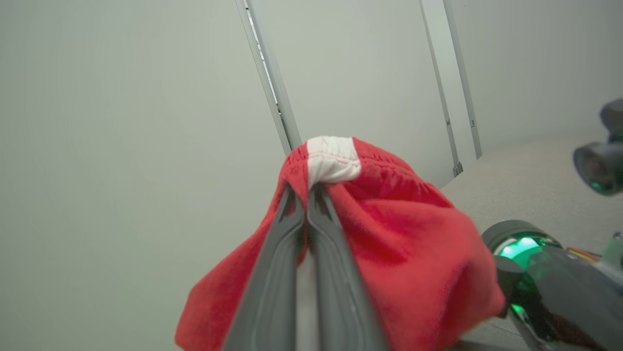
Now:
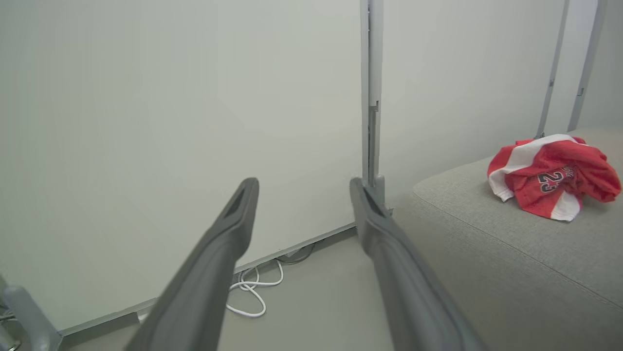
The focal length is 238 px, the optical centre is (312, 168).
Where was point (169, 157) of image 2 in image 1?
[98, 308]
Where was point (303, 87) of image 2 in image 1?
[235, 191]
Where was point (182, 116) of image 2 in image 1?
[108, 259]
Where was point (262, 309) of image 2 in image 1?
out of view
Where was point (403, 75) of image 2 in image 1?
hidden
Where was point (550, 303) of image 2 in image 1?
out of view
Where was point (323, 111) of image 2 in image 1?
[260, 207]
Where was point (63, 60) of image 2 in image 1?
out of view
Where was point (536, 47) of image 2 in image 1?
[426, 100]
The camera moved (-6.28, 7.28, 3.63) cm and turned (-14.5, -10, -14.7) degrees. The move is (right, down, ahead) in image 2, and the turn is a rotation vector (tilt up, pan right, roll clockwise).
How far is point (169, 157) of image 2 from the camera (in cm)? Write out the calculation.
Same point in image 1: (98, 308)
Lens distortion: too large to triangulate
Depth by eye ~ 55.0 cm
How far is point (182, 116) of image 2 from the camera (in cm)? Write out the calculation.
Same point in image 1: (108, 259)
Lens distortion: too large to triangulate
Depth by eye ~ 53.6 cm
